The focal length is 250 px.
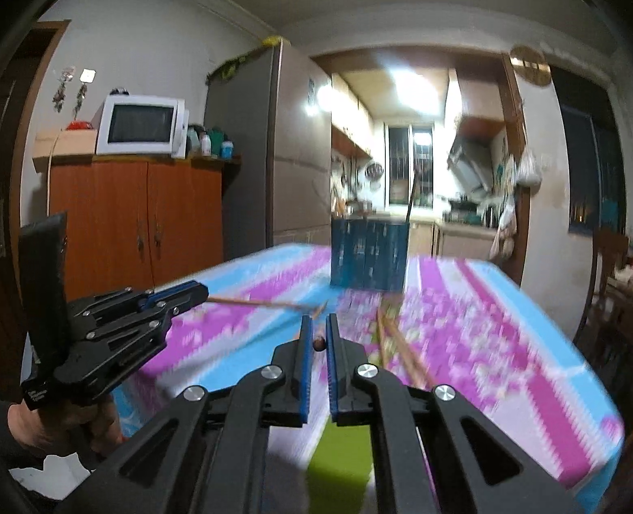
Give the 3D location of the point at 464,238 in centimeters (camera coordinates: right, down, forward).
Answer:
(105.7, -13.6, 156.1)

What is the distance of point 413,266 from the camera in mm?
664

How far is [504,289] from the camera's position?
0.46 meters

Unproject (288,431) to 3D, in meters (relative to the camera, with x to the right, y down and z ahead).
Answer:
(-0.022, 0.134, 0.157)

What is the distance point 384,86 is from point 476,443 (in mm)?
3102

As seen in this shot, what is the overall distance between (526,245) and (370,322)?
1.47 metres

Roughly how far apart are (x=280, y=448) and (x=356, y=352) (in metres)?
0.12

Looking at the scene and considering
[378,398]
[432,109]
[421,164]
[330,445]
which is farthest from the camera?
[421,164]

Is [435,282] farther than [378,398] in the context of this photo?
Yes

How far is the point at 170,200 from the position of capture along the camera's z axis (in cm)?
87.1

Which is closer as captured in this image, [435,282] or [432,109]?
[435,282]

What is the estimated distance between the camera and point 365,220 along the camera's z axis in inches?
17.08

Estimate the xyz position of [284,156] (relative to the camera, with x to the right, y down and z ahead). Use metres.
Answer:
(-0.152, -0.477, 1.106)

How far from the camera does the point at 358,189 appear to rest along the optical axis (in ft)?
12.17

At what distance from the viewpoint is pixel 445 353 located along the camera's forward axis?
0.25 m

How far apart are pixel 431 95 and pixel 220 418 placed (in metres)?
3.30

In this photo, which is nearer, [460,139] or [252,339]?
[252,339]

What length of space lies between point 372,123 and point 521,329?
3.77 metres

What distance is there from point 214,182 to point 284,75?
0.64 metres

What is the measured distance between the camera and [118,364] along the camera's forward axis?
3.85 inches

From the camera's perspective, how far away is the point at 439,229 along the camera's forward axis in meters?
1.92

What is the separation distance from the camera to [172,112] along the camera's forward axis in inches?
29.38

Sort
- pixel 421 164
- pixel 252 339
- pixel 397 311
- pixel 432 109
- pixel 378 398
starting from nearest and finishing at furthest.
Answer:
pixel 378 398, pixel 252 339, pixel 397 311, pixel 432 109, pixel 421 164
